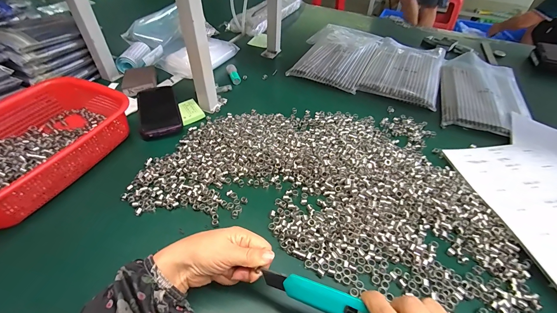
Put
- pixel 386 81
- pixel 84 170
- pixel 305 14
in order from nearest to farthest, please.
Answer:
1. pixel 84 170
2. pixel 386 81
3. pixel 305 14

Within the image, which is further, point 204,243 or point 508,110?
point 508,110

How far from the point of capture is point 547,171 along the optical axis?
48.0 centimetres

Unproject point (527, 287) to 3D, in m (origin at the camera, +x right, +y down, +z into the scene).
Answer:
(0.314, 0.166, 0.343)

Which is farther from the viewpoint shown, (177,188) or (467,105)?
(467,105)

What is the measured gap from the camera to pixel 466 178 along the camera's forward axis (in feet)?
1.54

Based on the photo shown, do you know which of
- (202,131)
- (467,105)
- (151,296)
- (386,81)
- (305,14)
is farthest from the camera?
(305,14)

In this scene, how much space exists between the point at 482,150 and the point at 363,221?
31.6 cm

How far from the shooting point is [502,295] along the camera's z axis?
1.101ft

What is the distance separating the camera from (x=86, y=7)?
58.5 centimetres

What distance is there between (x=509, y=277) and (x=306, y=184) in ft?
0.97

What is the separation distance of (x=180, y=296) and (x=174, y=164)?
240mm

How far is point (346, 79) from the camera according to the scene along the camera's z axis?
69.4 cm

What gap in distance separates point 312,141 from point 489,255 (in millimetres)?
316

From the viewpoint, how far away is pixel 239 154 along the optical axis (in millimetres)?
479

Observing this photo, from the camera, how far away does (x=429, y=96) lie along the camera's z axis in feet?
2.14

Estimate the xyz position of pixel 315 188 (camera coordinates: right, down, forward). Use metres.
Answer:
(0.060, 0.053, 0.445)

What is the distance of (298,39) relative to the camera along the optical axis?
88.7cm

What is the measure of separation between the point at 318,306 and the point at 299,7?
1156 millimetres

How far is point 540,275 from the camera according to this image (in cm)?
35.5

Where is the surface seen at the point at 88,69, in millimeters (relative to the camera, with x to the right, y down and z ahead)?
(-469, -215, 670)

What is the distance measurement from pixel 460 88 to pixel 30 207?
0.89 m
